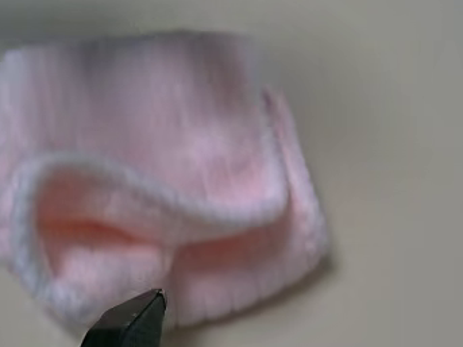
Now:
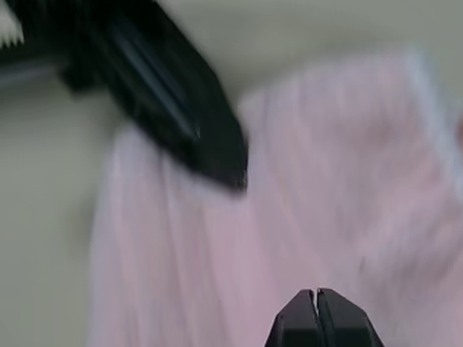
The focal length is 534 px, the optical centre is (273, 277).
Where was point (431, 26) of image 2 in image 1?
[273, 15]
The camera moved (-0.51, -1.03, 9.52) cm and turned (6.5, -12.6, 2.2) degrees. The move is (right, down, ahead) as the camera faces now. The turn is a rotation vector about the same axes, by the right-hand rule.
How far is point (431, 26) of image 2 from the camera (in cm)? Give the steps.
Match in image 1: (273, 15)
Lens distortion: small
With the camera's turn undone = (273, 15) rotated by (-6.5, 12.6, -2.2) degrees = (381, 80)
Parallax in y = 80 - 26 = 54 px
Pixels from centre = 80 - 277 = -197 px
Depth = (focal length * move down - pixels from centre * move ahead) / parallax = (534 * (-1.03) - (-197) * 9.52) / 54 = (-550.02 - (-1875.44)) / 54 = 1325.42 / 54 = 24.5 cm
